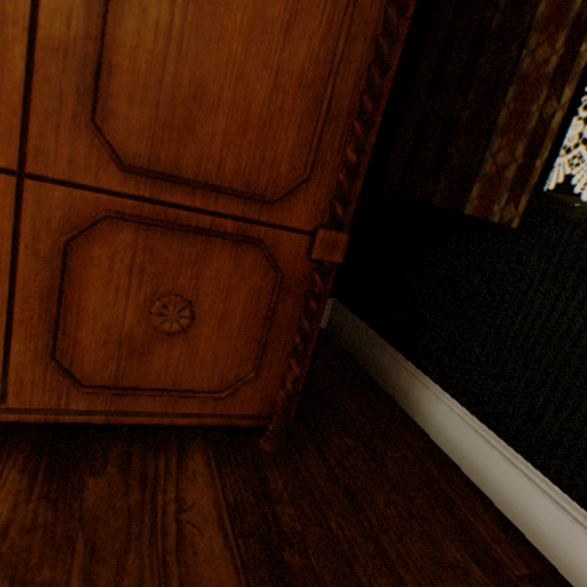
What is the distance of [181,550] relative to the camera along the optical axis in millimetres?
824

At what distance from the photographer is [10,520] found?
2.58ft

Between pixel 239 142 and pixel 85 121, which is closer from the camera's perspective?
pixel 85 121

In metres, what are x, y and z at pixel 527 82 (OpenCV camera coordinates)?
(0.62, -0.56, 1.18)

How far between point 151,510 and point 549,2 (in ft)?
5.10

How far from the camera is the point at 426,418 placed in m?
1.50

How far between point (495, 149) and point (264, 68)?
28.8 inches

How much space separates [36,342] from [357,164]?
794mm

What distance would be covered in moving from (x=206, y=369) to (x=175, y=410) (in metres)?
0.13

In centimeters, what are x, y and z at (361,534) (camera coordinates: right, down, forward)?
(15, 54, 99)

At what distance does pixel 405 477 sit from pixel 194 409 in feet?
2.04

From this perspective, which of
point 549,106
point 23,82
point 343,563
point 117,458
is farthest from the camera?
point 549,106

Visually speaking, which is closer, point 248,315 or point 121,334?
point 121,334

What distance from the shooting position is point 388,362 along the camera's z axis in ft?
5.68

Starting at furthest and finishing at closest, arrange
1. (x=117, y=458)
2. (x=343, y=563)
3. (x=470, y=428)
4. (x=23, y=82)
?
(x=470, y=428) > (x=117, y=458) > (x=343, y=563) > (x=23, y=82)

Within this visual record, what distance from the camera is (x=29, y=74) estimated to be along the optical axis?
74cm

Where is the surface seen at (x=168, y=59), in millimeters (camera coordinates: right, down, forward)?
(-235, -436, 805)

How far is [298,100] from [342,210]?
26 cm

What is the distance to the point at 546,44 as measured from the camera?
1.15 meters

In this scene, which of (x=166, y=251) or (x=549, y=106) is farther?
(x=549, y=106)

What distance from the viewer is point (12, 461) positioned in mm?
916

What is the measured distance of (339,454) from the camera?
1251mm

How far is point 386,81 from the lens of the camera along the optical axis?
0.96 metres
